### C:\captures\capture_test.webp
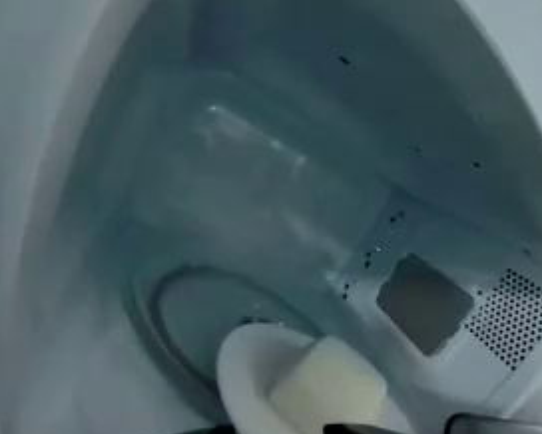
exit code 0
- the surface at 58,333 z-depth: 122 millimetres.
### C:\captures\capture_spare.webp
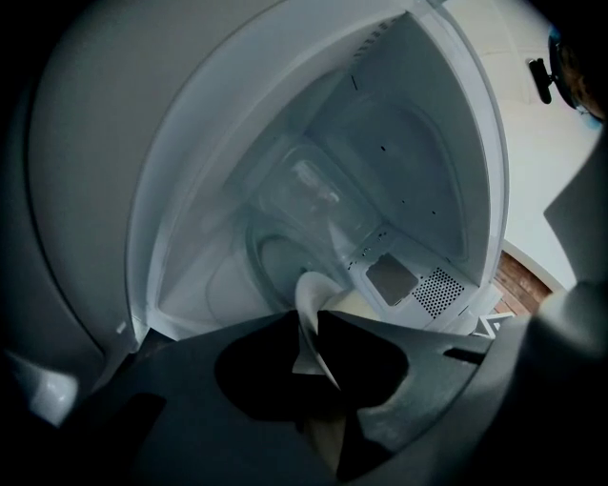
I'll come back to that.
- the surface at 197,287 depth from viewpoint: 83 millimetres.
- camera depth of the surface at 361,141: 161 millimetres.
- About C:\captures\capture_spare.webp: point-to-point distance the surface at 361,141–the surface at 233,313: 237 millimetres.
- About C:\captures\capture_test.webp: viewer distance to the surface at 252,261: 352 millimetres.
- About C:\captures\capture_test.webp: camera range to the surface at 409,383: 235 millimetres.
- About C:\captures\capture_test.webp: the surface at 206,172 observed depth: 324 millimetres.
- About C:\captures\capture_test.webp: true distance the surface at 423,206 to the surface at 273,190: 174 millimetres.
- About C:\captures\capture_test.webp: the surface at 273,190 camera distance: 354 millimetres.
